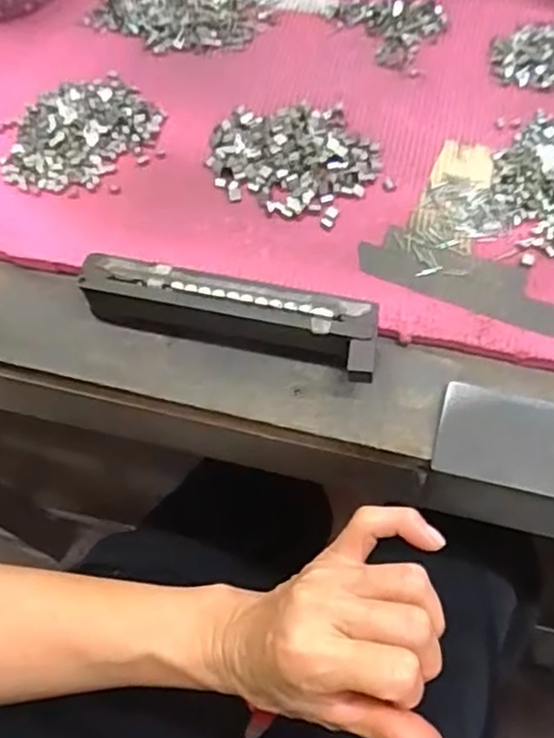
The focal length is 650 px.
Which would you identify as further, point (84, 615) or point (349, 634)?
point (84, 615)

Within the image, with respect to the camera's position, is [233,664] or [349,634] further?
[233,664]

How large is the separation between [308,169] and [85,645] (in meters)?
0.279

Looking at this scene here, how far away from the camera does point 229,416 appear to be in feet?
1.097

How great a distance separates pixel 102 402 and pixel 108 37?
0.248m

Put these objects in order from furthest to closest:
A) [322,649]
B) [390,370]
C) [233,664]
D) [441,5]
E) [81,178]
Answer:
1. [441,5]
2. [81,178]
3. [390,370]
4. [233,664]
5. [322,649]

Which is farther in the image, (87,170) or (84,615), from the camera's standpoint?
(87,170)

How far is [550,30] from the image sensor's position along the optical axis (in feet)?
1.397

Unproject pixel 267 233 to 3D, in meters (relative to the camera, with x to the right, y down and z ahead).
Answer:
(-0.003, -0.072, 0.379)

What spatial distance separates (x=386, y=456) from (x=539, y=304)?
11.3 centimetres

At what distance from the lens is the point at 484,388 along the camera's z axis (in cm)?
31.9

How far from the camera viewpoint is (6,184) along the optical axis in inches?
16.09

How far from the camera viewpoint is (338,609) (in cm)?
25.8

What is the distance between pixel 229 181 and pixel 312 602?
0.243 m

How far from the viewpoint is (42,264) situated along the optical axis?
0.389 m

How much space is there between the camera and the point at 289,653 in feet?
0.814

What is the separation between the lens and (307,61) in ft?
1.421

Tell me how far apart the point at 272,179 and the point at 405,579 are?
238 millimetres

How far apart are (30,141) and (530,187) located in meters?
0.284

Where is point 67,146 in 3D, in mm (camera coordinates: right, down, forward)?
(-116, -121, 411)

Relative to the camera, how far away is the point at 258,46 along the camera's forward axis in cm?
44.8

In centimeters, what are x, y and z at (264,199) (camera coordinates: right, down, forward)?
(-0.4, -9.1, 38.5)

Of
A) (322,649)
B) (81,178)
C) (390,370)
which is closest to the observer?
(322,649)
